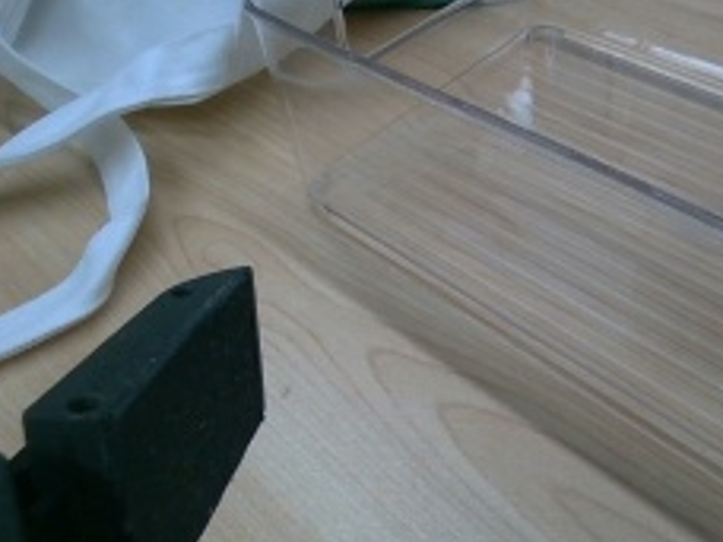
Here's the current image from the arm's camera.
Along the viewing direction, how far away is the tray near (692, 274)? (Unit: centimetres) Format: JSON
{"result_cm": 20.2}

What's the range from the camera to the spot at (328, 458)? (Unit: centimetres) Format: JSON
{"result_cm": 18.8}

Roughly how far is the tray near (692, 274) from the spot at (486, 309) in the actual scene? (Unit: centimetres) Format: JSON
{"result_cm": 6.6}

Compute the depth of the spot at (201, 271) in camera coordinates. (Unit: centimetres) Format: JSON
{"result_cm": 24.4}

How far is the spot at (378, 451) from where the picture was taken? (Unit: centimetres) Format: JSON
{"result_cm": 18.7}

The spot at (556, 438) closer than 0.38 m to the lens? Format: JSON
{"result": true}

